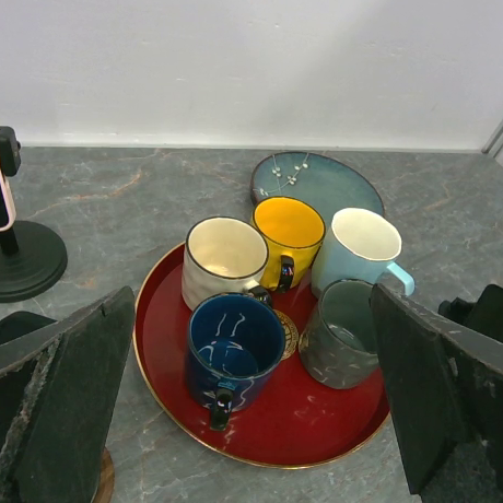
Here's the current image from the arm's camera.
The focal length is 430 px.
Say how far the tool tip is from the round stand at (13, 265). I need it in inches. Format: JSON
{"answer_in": 16.1}

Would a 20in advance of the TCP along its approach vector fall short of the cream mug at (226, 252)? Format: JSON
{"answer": false}

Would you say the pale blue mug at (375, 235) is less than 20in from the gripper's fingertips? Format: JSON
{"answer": true}

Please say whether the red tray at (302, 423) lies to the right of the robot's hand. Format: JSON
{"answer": true}

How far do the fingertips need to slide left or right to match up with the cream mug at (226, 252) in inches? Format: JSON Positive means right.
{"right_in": -1.2}

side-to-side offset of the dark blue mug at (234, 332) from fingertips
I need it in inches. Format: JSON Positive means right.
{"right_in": -0.8}

